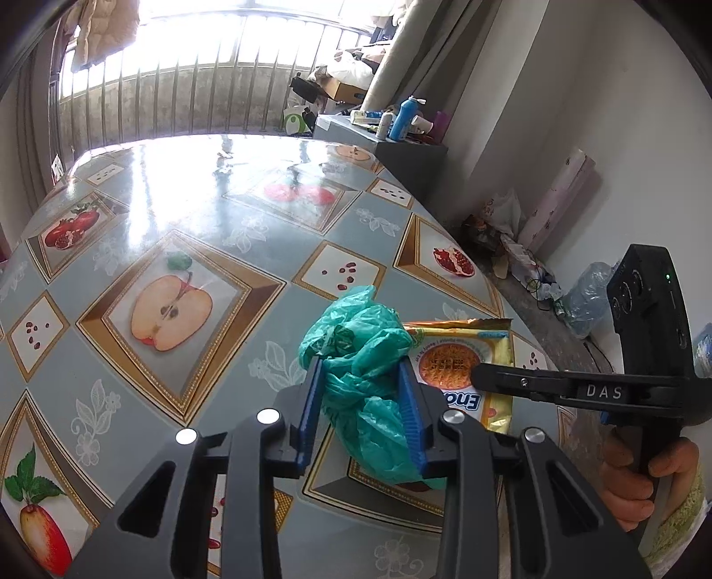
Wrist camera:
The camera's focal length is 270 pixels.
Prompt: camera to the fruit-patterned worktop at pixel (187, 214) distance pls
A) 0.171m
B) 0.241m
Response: B) 0.241m

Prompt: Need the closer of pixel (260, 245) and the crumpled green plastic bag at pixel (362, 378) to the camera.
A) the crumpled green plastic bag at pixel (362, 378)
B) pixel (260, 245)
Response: A) the crumpled green plastic bag at pixel (362, 378)

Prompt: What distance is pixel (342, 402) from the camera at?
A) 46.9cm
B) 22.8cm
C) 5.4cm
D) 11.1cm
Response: D) 11.1cm

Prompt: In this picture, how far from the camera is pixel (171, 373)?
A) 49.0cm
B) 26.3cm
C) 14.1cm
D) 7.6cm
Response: C) 14.1cm

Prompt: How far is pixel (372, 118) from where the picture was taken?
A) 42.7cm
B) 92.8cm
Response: B) 92.8cm

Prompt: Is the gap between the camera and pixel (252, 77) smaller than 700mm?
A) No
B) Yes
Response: A) No

